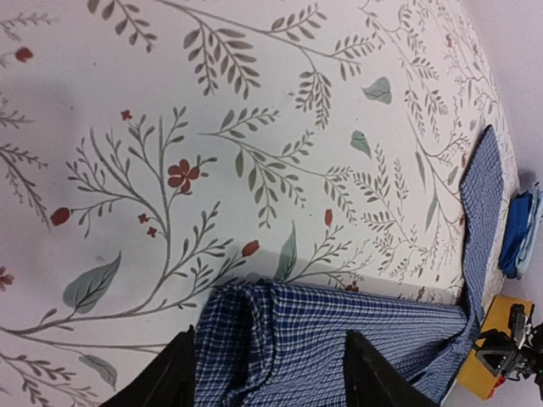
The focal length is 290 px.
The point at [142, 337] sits 11.3 cm from the camera.
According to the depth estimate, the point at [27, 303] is 8.3 cm from the camera.
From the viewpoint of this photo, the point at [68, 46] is 7.7 cm away.
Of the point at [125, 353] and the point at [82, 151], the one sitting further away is the point at [125, 353].
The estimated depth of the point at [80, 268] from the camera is 9.4 cm.
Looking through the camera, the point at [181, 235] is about 11.6 cm away.
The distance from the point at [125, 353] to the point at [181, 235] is 6.3 cm.
